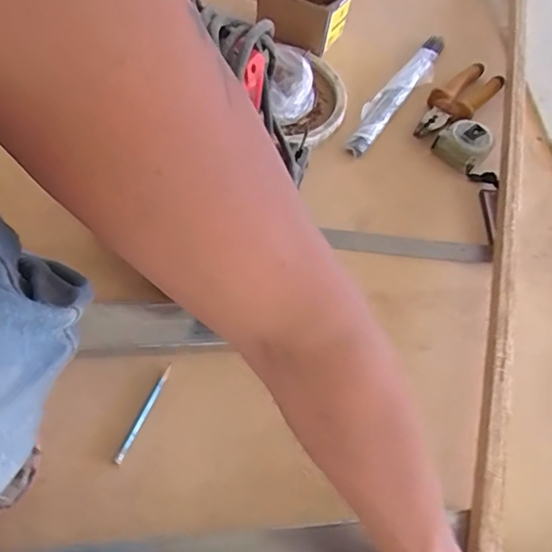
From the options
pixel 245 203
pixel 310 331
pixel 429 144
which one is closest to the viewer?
pixel 245 203

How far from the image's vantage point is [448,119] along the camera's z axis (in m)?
0.754

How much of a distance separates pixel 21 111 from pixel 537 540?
0.573 metres

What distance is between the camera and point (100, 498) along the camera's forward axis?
18.04 inches

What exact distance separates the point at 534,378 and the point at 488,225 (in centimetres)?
20.2

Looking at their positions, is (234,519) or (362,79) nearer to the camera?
(234,519)

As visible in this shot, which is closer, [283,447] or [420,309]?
[283,447]

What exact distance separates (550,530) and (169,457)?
37.4cm

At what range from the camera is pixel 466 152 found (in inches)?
28.22

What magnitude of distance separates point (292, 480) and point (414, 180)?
40.6 centimetres

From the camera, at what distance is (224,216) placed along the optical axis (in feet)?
0.692

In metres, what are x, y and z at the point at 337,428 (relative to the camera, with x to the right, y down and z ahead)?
(0.033, 0.082, 0.284)

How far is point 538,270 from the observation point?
0.668 metres

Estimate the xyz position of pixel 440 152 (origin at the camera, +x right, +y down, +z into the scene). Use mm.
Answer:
(219, -165, 738)

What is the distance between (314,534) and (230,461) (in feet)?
0.325

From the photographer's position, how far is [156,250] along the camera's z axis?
0.200 metres

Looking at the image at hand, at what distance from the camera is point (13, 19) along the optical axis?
12.8 cm

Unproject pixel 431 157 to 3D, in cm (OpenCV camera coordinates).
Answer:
(20.8, -15.9, 73.8)

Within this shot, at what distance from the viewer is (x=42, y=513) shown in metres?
0.441

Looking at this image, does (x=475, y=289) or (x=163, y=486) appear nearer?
(x=163, y=486)

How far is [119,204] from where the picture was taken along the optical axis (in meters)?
0.183

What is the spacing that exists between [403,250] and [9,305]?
55.8cm

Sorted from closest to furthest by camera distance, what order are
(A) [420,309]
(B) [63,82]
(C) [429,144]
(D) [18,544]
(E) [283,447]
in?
(B) [63,82]
(D) [18,544]
(E) [283,447]
(A) [420,309]
(C) [429,144]
